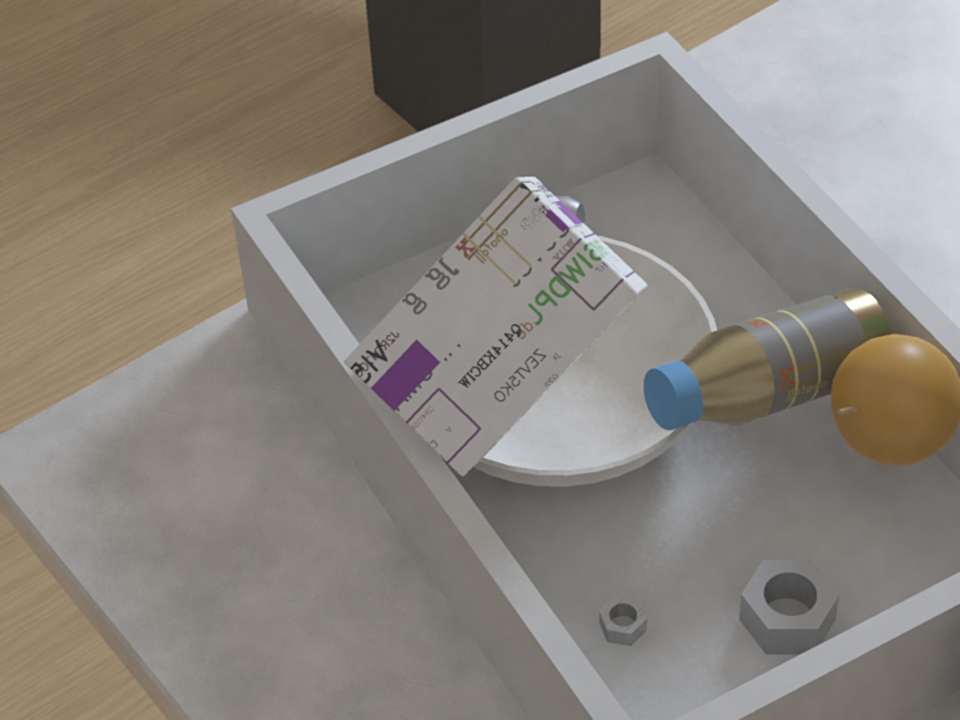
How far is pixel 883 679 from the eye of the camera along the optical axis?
941mm

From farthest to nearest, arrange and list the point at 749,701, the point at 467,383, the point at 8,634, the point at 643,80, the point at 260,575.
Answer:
the point at 8,634 → the point at 643,80 → the point at 260,575 → the point at 467,383 → the point at 749,701

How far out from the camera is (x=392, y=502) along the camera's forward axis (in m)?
1.050

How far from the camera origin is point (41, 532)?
1.067m

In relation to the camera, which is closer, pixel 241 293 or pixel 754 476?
pixel 754 476

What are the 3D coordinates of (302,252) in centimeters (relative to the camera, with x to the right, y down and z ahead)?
(-9.2, -5.6, 113.3)

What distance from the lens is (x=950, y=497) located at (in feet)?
3.469

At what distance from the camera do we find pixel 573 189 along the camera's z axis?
120.9 centimetres

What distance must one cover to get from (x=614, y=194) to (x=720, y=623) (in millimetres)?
288

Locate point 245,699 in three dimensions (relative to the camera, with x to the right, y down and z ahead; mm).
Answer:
(-107, 155, 999)

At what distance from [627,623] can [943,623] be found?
0.501 ft

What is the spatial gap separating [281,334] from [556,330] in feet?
0.649

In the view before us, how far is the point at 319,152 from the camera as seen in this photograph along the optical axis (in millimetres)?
2436

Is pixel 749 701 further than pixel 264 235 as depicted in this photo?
No

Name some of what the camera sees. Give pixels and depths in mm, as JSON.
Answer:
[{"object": "nut", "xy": [626, 610], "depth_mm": 1014}, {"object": "box", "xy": [495, 323], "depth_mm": 974}]

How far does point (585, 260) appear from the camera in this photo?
96.6 cm

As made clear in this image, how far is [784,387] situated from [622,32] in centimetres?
158.5

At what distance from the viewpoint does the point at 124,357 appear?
2.242 m
